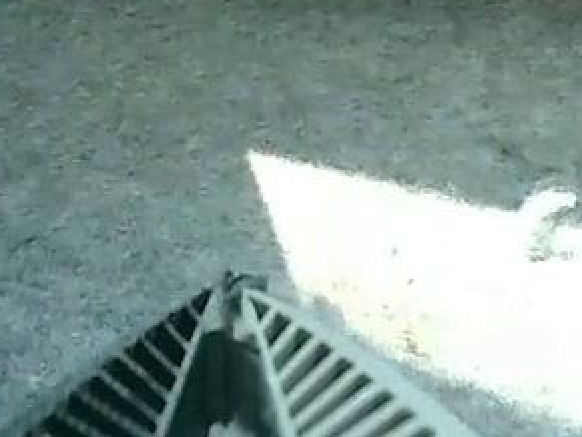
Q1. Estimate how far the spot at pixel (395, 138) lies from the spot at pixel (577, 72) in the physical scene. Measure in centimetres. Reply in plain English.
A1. Taking depth into account, the spot at pixel (577, 72) and the spot at pixel (395, 138) are 7.5 cm apart.

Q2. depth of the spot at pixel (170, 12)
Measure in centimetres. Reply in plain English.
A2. Measured from the camera, the spot at pixel (170, 12) is 37.8 cm away.

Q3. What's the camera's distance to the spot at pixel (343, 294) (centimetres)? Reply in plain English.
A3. The depth of the spot at pixel (343, 294) is 26.5 cm.

